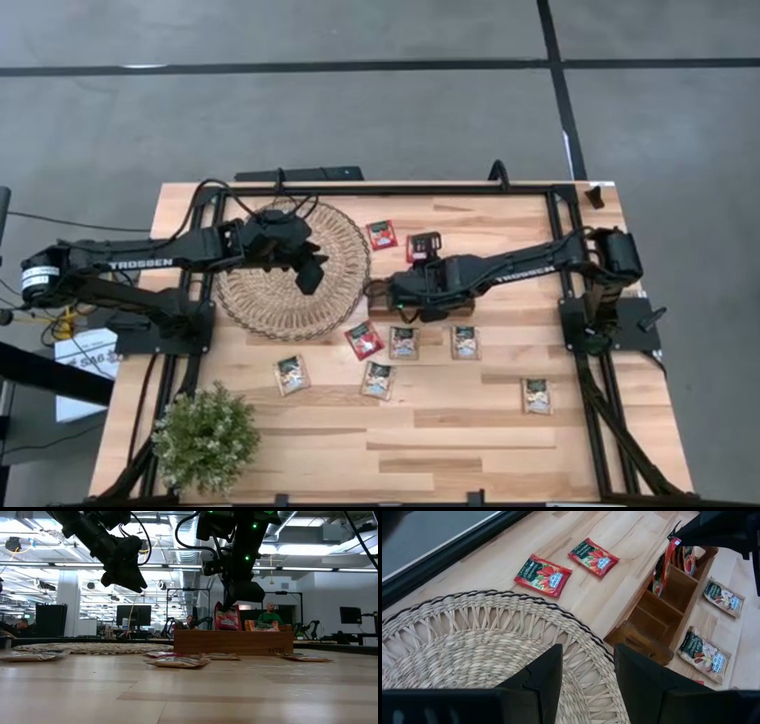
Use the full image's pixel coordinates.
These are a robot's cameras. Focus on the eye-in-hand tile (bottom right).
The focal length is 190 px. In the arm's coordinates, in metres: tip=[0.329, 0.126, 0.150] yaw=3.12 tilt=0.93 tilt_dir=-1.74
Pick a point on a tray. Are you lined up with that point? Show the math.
Tray: pixel (659, 612)
Going straight down, the gripper lands at: (558, 698)
Gap right in the picture: about 0.144 m
Gap up in the picture: about 0.120 m
Picture right, in the arm's axes = (cos(yaw), sin(yaw)) = (cos(3.12), sin(3.12)) = (-1.000, 0.022)
Picture up, in the arm's axes = (-sin(yaw), cos(yaw)) = (-0.022, -1.000)
Move = gap right * picture right + gap up * picture up = 0.144 * (-1.000, 0.022) + 0.120 * (-0.022, -1.000) = (-0.147, -0.117) m
New position = tip + move = (0.329, 0.126) + (-0.147, -0.117) = (0.182, 0.009) m
Distance to move = sqrt((-0.147)^2 + (-0.117)^2) = 0.188 m
Lined up (within 0.02 m)? 0.188 >= 0.02, so no
